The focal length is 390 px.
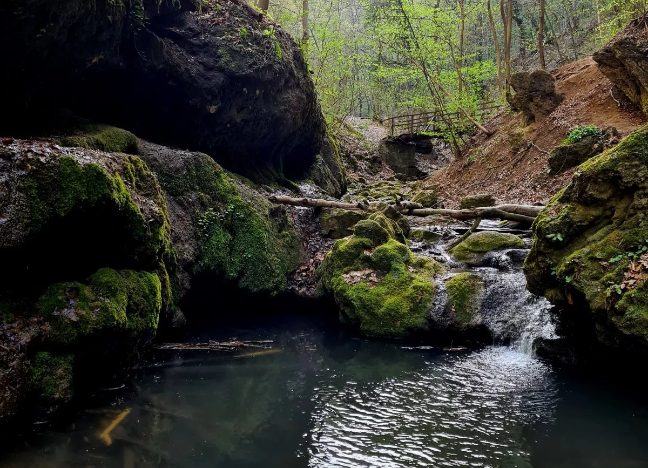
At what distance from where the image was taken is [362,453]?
12.7 ft

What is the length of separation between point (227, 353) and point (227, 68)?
270 inches

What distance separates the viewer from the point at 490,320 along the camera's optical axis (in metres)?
7.12

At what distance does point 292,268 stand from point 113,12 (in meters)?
6.06

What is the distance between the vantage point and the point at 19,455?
336 cm

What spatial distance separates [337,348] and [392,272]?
202 centimetres

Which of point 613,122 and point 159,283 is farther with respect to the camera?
point 613,122

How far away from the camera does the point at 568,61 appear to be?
2084 centimetres

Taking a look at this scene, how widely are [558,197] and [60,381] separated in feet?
22.8

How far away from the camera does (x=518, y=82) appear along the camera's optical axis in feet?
55.8

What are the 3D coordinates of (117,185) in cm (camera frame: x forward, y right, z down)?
(476, -252, -59)

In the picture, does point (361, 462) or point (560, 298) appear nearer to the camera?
point (361, 462)

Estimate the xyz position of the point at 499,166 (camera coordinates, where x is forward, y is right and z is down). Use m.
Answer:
(17.56, 7.90, -3.04)

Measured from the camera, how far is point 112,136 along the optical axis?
6934mm

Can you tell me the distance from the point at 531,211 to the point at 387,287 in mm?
5266

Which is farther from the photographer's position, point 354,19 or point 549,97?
point 354,19

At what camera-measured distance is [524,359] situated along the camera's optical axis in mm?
6242

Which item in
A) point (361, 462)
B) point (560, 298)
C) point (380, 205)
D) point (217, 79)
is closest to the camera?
point (361, 462)

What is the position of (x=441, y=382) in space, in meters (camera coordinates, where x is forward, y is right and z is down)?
(5.43, 1.64, 2.08)

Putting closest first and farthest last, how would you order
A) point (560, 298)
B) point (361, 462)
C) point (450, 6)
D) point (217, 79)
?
point (361, 462) → point (560, 298) → point (217, 79) → point (450, 6)

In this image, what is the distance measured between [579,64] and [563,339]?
16299mm

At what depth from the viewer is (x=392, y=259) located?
324 inches

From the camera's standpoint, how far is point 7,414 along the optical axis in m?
3.51
